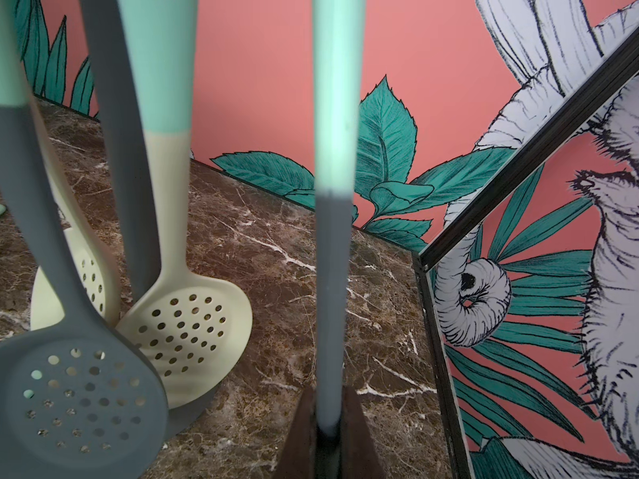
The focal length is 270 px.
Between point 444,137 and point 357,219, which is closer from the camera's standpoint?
point 444,137

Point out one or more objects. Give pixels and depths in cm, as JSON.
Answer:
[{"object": "held skimmer", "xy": [337, 125], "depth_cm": 5.3}]

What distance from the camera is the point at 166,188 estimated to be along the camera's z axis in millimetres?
104

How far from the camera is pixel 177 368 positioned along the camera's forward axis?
201mm

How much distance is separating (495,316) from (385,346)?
0.681 feet

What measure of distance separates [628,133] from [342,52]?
545mm

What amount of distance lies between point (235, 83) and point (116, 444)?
1.621ft

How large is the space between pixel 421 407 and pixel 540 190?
40.4cm

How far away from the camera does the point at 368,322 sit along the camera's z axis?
0.457 m

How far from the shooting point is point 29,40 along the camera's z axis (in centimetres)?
46.7

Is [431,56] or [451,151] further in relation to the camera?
[451,151]

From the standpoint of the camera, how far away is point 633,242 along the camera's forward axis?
324 millimetres

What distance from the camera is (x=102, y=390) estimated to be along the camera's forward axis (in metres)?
0.163

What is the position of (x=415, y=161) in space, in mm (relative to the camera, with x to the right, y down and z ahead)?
(195, -146, 545)

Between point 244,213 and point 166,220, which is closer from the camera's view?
point 166,220

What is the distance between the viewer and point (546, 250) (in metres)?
0.423

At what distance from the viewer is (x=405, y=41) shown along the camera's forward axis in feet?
1.395

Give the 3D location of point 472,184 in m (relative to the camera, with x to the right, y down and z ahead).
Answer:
(0.323, -0.107, 0.560)
